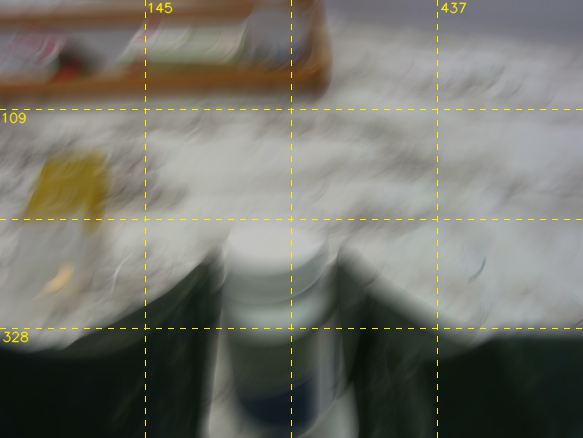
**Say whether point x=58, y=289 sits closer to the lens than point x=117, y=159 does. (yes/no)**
Yes.

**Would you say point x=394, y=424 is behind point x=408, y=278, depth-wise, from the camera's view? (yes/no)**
No.

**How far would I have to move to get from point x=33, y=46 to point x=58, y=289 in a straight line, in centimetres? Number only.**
25.4

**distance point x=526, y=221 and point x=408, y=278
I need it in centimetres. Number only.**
10.3

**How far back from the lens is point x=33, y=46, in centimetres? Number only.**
32.9

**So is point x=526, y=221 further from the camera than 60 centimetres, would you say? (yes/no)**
No.

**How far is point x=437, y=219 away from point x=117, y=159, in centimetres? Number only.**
25.4

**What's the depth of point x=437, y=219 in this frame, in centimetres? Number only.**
25.3

